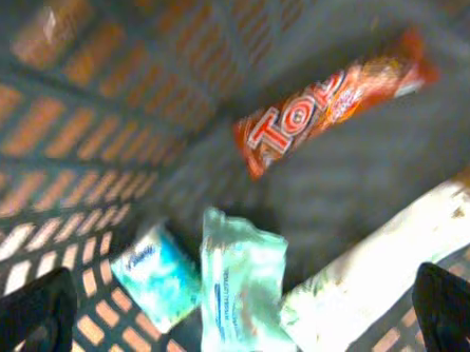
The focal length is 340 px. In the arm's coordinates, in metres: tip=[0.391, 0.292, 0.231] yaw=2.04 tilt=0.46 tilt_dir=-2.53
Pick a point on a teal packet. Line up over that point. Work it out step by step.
Teal packet: at (242, 250)
Going straight down, the gripper lands at: (262, 201)
Gap right in the picture ≈ -0.015 m
Gap up in the picture ≈ -0.035 m
Picture right, in the arm's axes = (cos(yaw), sin(yaw)) = (cos(2.04), sin(2.04)) = (-0.452, 0.892)
Picture up, in the arm's axes = (-sin(yaw), cos(yaw)) = (-0.892, -0.452)
Move = gap right · picture right + gap up · picture up = -0.015 · (-0.452, 0.892) + (-0.035) · (-0.892, -0.452) = (0.038, 0.002) m
Target = tip + move = (0.391, 0.292) + (0.038, 0.002) = (0.429, 0.294) m
Distance to move = √(0.038² + 0.002²) = 0.038 m
Lined up before the move (within 0.02 m)? 0.038 ≥ 0.02, so no
